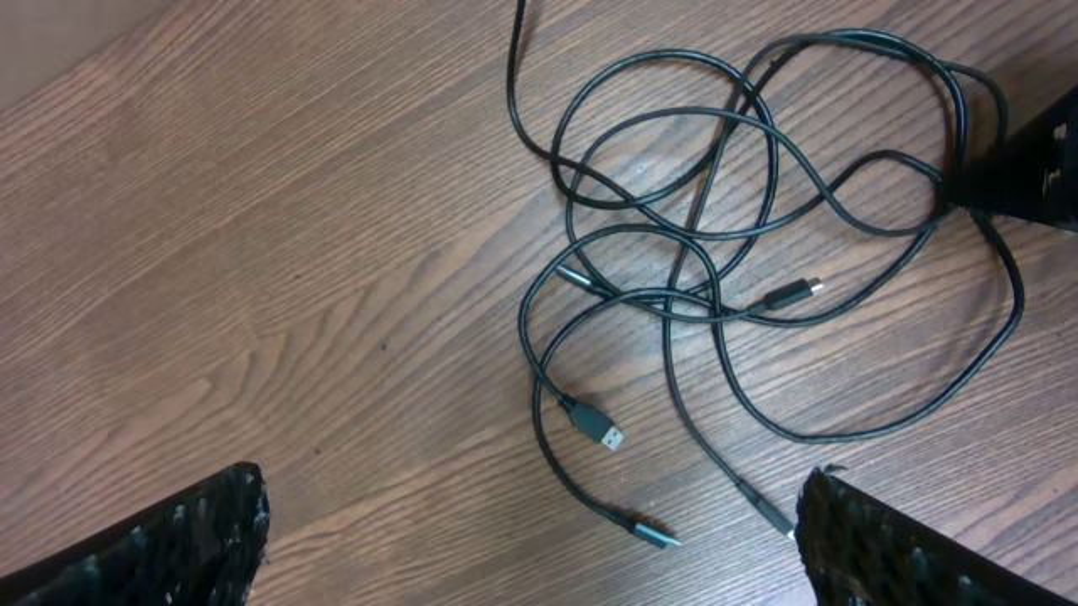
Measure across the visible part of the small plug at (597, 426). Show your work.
Real size ~ 3.4 cm
Endpoints: (572, 409), (620, 441)
Size in pixels = sqrt((620 - 572)**2 + (441 - 409)**2) = 58 px
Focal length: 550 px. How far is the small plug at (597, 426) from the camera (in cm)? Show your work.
Depth = focal length * real size / size in pixels = 550 * 3.4 / 58 = 32.2 cm
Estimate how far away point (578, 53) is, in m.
0.350
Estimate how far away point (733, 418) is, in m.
0.329
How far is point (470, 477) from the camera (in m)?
0.350
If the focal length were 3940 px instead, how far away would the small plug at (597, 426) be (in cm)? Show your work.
Depth = focal length * real size / size in pixels = 3940 * 3.4 / 58 = 231.0 cm
